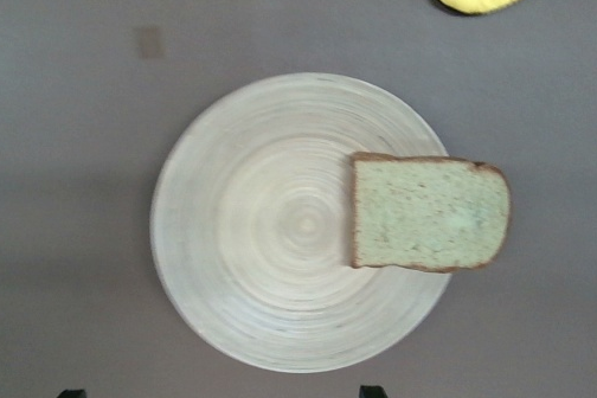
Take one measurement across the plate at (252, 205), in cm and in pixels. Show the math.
True size ≈ 29.8 cm
Edges: (295, 74), (303, 371)
Apparent size = √((303 − 295)² + (371 − 74)²) = 297 px
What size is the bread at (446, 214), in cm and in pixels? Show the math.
True size ≈ 13.8 cm
Edges: (353, 210), (509, 218)
Apparent size = √((509 − 353)² + (218 − 210)²) = 156 px
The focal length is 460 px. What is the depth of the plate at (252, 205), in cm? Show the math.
Depth = focal length × true size / apparent size = 460 × 29.8 / 297 = 46.2 cm
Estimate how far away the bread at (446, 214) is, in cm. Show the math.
Depth = focal length × true size / apparent size = 460 × 13.8 / 156 = 40.7 cm
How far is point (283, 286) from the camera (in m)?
0.488
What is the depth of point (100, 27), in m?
0.440
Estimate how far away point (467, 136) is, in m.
0.466
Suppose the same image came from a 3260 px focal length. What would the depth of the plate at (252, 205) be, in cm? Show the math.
Depth = focal length × true size / apparent size = 3260 × 29.8 / 297 = 327.1 cm
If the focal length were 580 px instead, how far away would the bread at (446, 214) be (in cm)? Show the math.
Depth = focal length × true size / apparent size = 580 × 13.8 / 156 = 51.3 cm
